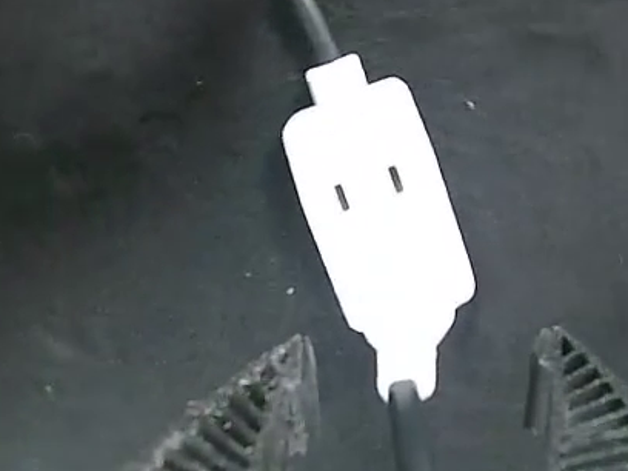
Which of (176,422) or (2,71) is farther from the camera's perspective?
(176,422)

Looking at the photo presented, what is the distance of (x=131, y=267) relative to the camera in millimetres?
165

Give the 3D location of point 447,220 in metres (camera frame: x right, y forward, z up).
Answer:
(0.028, 0.144, 0.003)

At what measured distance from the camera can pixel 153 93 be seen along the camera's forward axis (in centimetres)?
15.6

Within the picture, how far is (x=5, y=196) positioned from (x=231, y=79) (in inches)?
2.18

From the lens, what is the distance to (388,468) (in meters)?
0.184

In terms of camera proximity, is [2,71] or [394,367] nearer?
[394,367]

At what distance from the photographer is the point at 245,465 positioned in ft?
0.323

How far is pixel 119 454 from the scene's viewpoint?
0.177m

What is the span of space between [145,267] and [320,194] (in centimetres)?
4.8

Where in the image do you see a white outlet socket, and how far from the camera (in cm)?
[380, 225], 14.3 cm

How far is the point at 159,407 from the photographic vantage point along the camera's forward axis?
0.572 ft

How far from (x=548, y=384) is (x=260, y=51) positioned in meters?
0.092

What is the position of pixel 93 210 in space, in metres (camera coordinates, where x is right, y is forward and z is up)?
(-0.049, 0.162, 0.006)

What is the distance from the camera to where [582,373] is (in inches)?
4.41

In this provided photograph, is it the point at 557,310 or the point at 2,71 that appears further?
the point at 557,310

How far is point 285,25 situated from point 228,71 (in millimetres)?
16

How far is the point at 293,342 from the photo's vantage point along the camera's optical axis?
13.1cm
